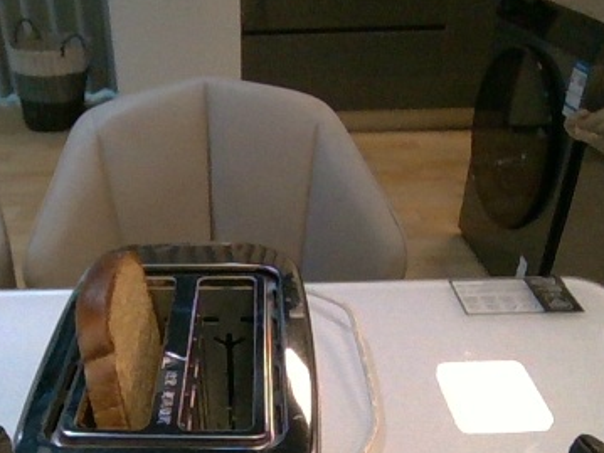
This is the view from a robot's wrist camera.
Input: Is the small card at pixel x=515, y=297 or is the dark appliance at pixel x=601, y=95 the farther one from the camera?
Output: The dark appliance
Input: Between the dark appliance at pixel x=601, y=95 and the tan slice at pixel x=116, y=342, what's the distance? No need to be exact. Say it as you would aloud.
Output: One hundred sixty-eight centimetres
Input: What is the distance between the camera and the spot at x=108, y=325? No need to be exact. Say it as you would aloud.
Output: Thirty-four centimetres
Input: Camera distance of the tan slice at pixel x=116, y=342? No need to be exact. Say it as you would aloud.
Output: Thirty-four centimetres
Input: How far is the spot at x=103, y=181 from me, looking through this camera? No need to be exact. Say it as you would aloud.
Output: Eighty-eight centimetres
Input: Tell me the distance from the viewpoint to the spot at x=202, y=155. No need to be exact. Say it as you would aloud.
Output: Ninety-five centimetres
Input: Less than 140 centimetres between the lens and the spot at x=495, y=371?
Output: Yes
Input: Give me the direct distance from the small card at pixel x=515, y=297 to the spot at x=495, y=371. No need to be exact. Say it as you would aloud.
Output: Fourteen centimetres
